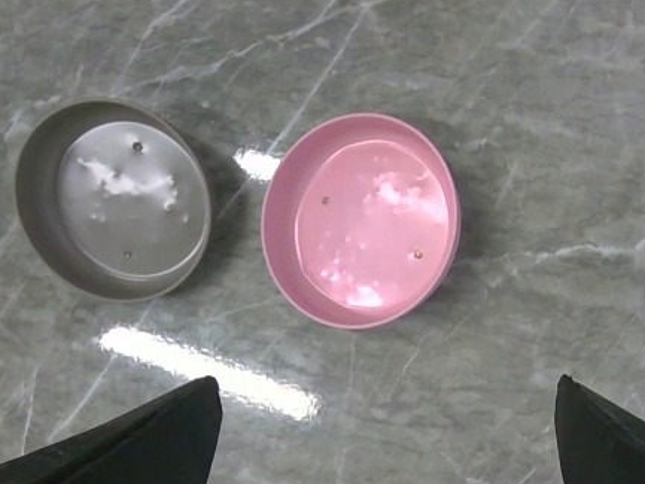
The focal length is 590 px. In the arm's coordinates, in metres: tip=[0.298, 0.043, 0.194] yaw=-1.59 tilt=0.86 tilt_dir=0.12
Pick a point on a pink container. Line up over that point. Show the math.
Pink container: pixel (361, 203)
Spot straight below the gripper: (449, 344)
Error right in the picture ≈ -0.049 m
Error up in the picture ≈ 0.079 m
Picture right, in the arm's axes = (cos(yaw), sin(yaw)) = (cos(-1.59), sin(-1.59)) = (-0.019, -1.000)
Picture up, in the arm's axes = (-sin(yaw), cos(yaw)) = (1.000, -0.019)
Move = error right * picture right + error up * picture up = -0.049 * (-0.019, -1.000) + 0.079 * (1.000, -0.019) = (0.080, 0.047) m
Goal = tip + move = (0.298, 0.043) + (0.080, 0.047) = (0.378, 0.090) m
Length of the move = sqrt(0.080^2 + 0.047^2) = 0.093 m
Lined up already (within 0.02 m)? 0.093 >= 0.02, so no
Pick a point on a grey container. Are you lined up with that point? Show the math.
Grey container: pixel (113, 192)
Spot straight below the gripper: (449, 344)
Error right in the picture ≈ -0.197 m
Error up in the picture ≈ 0.089 m
Picture right, in the arm's axes = (cos(yaw), sin(yaw)) = (cos(-1.59), sin(-1.59)) = (-0.019, -1.000)
Picture up, in the arm's axes = (-sin(yaw), cos(yaw)) = (1.000, -0.019)
Move = error right * picture right + error up * picture up = -0.197 * (-0.019, -1.000) + 0.089 * (1.000, -0.019) = (0.093, 0.195) m
Goal = tip + move = (0.298, 0.043) + (0.093, 0.195) = (0.391, 0.238) m
Length of the move = sqrt(0.093^2 + 0.195^2) = 0.216 m
Lined up (within 0.02 m)? 0.216 >= 0.02, so no
